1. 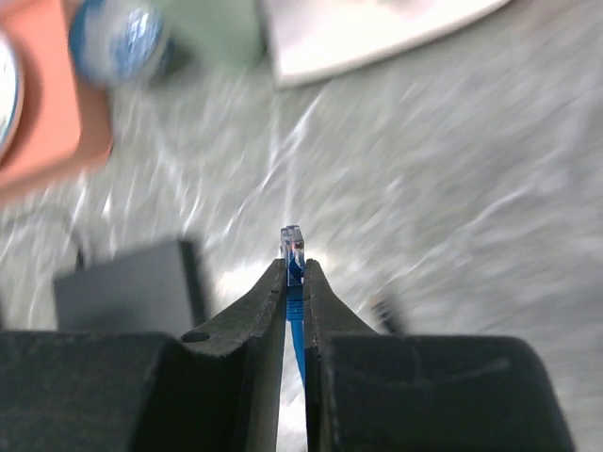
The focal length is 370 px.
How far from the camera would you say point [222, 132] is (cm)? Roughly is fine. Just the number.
38
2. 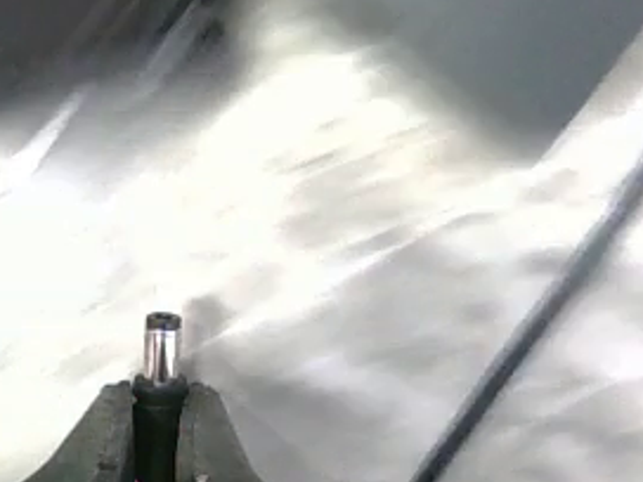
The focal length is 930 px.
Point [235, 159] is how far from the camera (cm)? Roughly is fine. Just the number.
15
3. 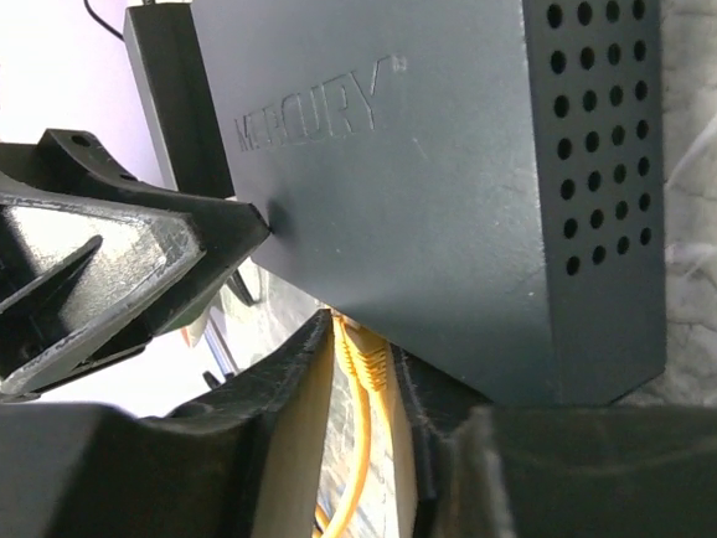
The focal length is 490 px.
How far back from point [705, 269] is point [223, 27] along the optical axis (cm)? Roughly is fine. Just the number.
8
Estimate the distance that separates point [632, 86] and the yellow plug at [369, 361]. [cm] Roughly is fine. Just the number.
11
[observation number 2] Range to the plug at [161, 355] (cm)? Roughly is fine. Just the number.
14
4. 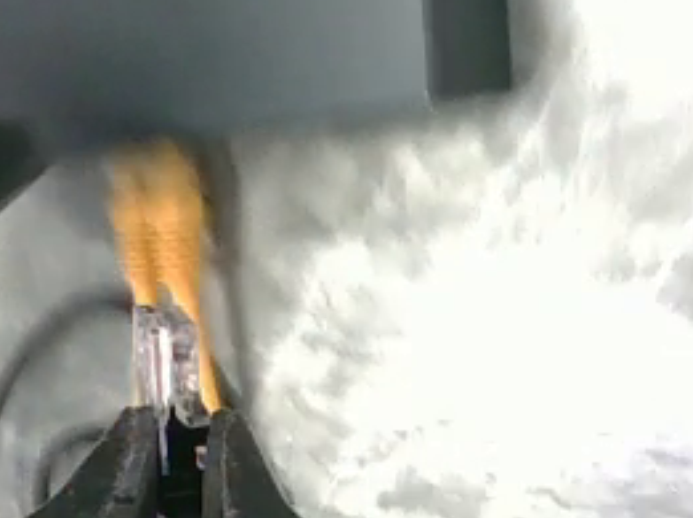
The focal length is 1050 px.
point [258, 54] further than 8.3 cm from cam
Yes
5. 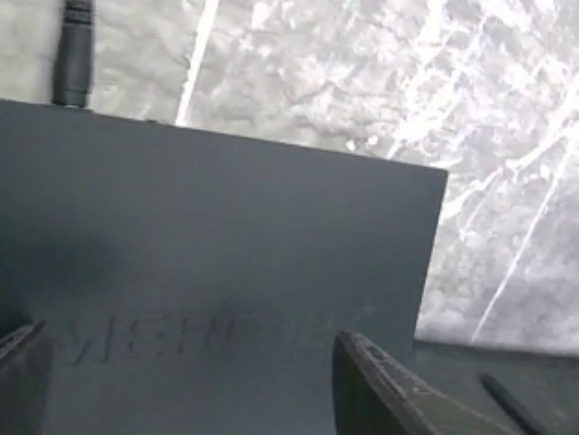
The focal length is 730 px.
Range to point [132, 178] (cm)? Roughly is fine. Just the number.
16
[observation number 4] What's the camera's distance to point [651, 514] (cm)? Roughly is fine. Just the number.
19
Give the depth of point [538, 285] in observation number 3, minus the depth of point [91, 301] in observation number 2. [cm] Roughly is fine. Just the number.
-8
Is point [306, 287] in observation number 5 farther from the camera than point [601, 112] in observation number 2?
Yes
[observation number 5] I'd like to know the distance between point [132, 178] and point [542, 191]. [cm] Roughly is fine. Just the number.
23
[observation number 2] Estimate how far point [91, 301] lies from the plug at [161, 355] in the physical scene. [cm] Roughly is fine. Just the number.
2
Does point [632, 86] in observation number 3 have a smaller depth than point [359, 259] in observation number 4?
Yes
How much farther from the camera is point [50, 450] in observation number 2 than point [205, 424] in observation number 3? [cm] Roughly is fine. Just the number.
9
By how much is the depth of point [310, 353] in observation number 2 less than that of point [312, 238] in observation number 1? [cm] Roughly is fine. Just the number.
18
